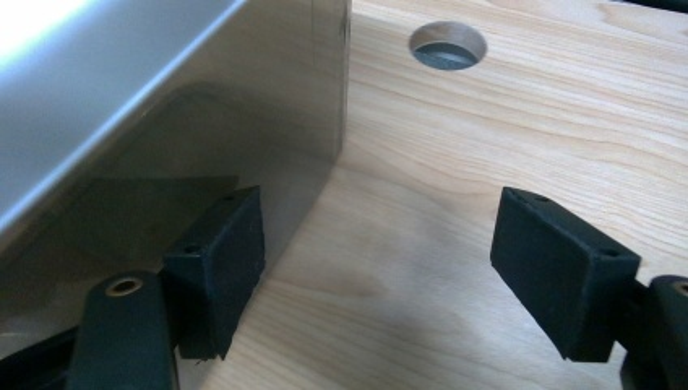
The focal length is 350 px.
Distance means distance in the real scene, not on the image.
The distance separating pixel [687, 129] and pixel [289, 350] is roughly 22.7 cm.
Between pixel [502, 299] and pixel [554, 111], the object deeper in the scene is pixel [554, 111].
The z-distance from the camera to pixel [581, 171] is 17.4 cm.
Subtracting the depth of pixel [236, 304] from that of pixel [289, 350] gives 6.3 cm.
